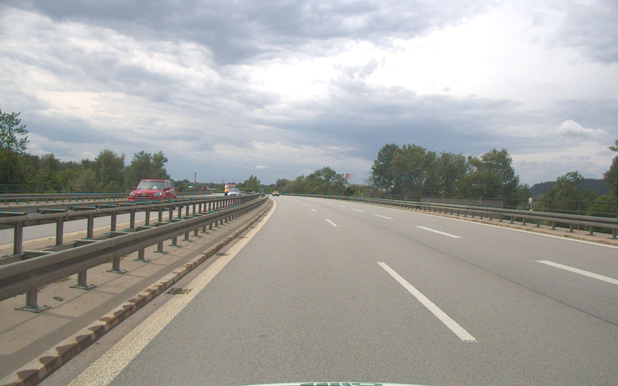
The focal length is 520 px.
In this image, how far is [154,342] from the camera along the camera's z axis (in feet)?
17.1

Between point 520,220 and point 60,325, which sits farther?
point 520,220

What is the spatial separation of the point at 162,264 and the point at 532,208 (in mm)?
17659

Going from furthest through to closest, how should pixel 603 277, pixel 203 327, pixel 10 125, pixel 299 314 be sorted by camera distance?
1. pixel 10 125
2. pixel 603 277
3. pixel 299 314
4. pixel 203 327

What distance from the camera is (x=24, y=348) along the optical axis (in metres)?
4.49

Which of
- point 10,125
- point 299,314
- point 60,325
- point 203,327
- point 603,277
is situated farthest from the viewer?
point 10,125

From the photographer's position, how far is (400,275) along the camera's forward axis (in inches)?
369

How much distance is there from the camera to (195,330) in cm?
569

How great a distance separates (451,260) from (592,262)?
2.92 m

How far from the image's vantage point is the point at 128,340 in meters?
5.22

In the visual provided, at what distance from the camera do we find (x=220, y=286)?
8.27 meters

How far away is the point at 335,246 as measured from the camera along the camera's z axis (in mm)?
14403

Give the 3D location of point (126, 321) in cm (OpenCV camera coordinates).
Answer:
(-217, 145, 599)

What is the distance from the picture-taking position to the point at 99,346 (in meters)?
5.04

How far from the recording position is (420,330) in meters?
5.70

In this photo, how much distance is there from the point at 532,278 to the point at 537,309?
8.57 ft

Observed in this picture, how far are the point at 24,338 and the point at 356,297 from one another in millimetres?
4219

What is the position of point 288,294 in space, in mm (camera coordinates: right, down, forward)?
(-368, 1457, 7610)

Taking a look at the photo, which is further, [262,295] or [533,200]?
[533,200]

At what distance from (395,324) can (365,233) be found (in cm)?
1280

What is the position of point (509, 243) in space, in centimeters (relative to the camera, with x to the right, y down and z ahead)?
(572, 150, 1526)

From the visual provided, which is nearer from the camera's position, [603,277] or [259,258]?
[603,277]

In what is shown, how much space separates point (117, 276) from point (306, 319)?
11.2 ft
